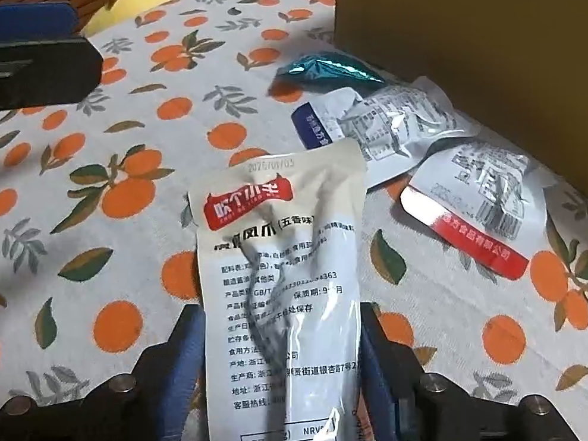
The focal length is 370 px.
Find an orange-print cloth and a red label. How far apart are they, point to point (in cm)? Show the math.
Orange-print cloth: pixel (65, 238), depth: about 14.8 cm
Red label: pixel (224, 208), depth: about 14.4 cm
Difference in the image plane: about 7.7 cm
Depth difference = 14.8 - 14.4 = 0.4 cm
Distance = sqrt(difference in the image plane^2 + depth difference^2) = sqrt(7.7^2 + 0.4^2) = 7.7 cm
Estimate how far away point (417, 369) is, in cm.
8.0
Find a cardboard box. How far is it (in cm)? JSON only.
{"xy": [538, 39], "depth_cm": 12.9}
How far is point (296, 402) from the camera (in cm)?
8.5
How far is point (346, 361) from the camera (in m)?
0.09
